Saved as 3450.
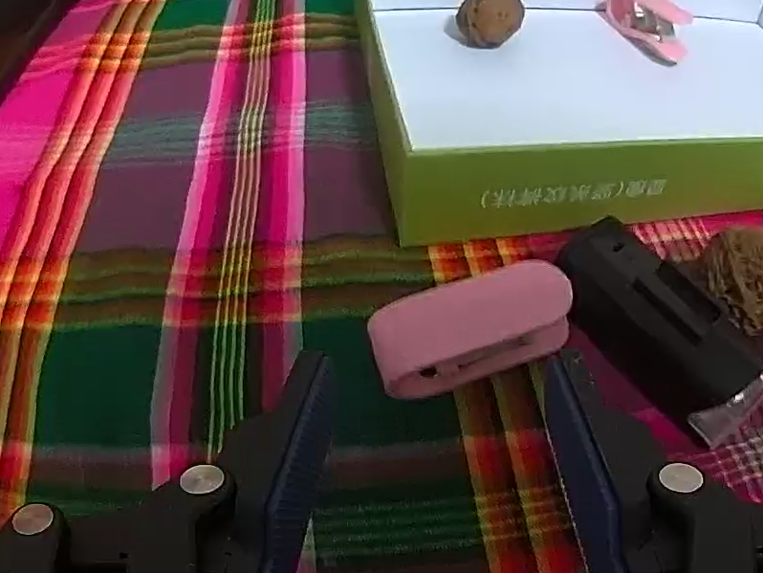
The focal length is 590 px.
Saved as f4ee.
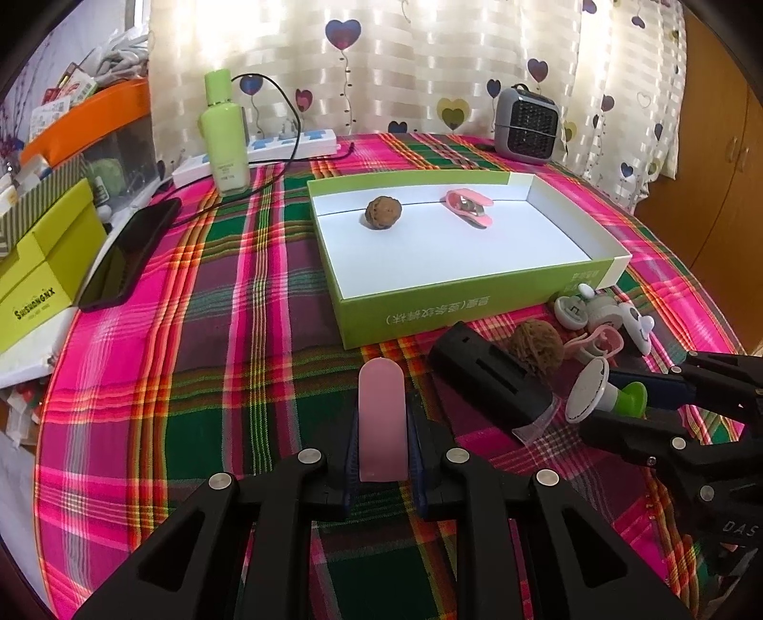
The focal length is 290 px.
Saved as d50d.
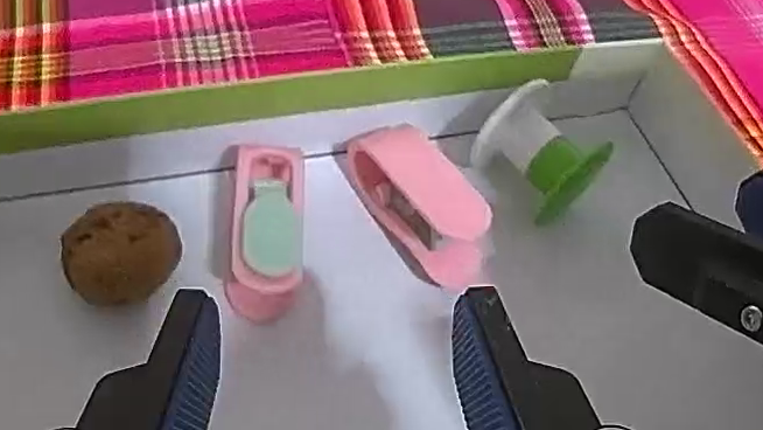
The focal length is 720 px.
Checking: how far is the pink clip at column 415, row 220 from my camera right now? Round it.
20 cm
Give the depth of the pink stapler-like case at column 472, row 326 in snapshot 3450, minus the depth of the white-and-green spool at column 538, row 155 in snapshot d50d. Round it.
-7 cm
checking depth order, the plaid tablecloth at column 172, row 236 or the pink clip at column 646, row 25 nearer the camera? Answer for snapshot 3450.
the plaid tablecloth
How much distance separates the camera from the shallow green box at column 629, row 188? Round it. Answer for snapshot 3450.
17 cm
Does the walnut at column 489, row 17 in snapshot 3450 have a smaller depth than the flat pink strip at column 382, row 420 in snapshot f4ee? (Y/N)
N
